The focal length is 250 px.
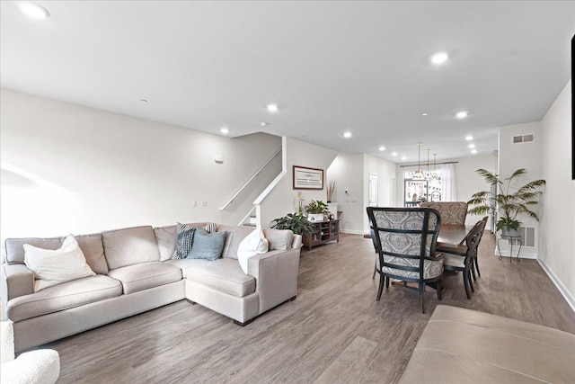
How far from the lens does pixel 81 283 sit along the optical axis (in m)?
2.40

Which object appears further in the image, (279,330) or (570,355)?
(279,330)

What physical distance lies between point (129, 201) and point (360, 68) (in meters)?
3.91

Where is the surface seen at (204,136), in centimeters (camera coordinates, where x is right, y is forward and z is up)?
(-170, 520, 114)

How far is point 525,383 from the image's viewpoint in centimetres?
93

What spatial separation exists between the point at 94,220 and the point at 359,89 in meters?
4.16

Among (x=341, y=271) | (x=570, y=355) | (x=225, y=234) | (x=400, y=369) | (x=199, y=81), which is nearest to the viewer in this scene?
(x=570, y=355)

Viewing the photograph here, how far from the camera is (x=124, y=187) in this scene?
13.3ft

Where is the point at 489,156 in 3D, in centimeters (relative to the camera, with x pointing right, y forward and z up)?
(704, 884, 122)

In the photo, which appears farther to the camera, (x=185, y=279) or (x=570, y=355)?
(x=185, y=279)

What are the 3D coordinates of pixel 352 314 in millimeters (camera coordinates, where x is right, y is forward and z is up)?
(683, 2658, -1282)

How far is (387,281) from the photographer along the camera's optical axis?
3.40 metres

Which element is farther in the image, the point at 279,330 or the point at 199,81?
the point at 199,81

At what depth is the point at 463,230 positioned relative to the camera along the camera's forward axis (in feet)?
12.4

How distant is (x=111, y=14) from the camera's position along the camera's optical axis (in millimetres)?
1801

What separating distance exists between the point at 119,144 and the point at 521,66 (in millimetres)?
5249

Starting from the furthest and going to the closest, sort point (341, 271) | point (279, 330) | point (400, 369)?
point (341, 271)
point (279, 330)
point (400, 369)

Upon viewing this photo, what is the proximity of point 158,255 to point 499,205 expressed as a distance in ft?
20.1

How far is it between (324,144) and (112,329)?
5498mm

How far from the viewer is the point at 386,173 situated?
9789 mm

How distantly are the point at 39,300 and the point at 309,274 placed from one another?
308 centimetres

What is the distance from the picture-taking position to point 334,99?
137 inches

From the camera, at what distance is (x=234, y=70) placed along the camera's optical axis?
264 centimetres
